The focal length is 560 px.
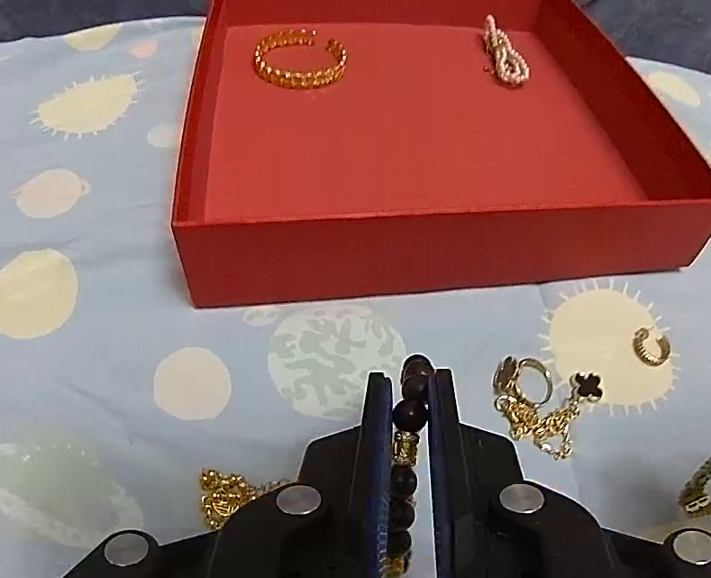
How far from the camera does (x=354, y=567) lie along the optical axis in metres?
0.074

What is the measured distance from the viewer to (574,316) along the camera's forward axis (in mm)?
231

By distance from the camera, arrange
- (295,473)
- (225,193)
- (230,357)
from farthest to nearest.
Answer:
1. (225,193)
2. (230,357)
3. (295,473)

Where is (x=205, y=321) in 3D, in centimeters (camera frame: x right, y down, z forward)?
(-6.0, 1.3, 21.6)

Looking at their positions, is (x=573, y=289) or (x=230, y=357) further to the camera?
(x=573, y=289)

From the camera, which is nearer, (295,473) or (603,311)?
(295,473)

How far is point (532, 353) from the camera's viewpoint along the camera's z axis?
0.720 feet

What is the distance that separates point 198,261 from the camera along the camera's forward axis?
19.6 centimetres

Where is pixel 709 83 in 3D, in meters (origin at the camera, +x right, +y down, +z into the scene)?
(0.300, -0.174, 0.383)

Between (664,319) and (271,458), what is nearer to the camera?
(271,458)

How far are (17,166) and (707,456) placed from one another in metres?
0.362

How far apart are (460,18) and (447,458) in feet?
1.198

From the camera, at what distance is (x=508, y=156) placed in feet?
0.958

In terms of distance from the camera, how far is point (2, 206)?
23.9cm

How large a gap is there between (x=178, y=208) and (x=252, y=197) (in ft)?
0.228

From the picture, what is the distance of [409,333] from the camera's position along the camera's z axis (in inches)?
8.66

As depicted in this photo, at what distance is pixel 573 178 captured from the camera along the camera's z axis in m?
0.285

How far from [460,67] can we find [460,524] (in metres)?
0.326

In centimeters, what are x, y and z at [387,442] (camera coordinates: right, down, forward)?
(0.6, 2.9, 10.2)

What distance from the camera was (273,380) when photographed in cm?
20.4

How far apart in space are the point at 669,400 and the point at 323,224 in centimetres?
16.2

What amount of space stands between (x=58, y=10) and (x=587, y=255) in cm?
81.8

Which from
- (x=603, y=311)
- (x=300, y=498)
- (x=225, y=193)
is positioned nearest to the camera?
(x=300, y=498)
